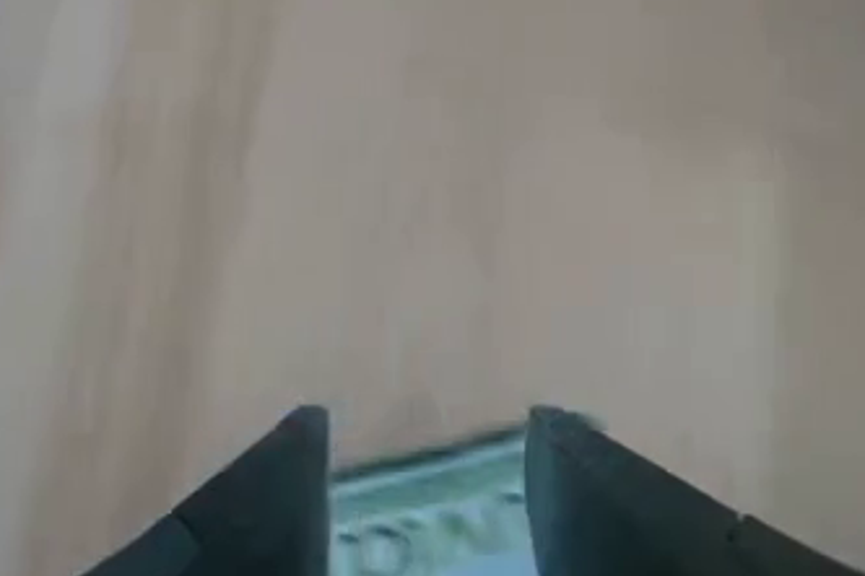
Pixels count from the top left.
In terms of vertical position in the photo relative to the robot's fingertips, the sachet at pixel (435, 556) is further down.
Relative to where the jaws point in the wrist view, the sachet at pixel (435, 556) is 23 millimetres down.
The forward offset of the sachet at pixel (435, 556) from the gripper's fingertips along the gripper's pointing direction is 11 millimetres.
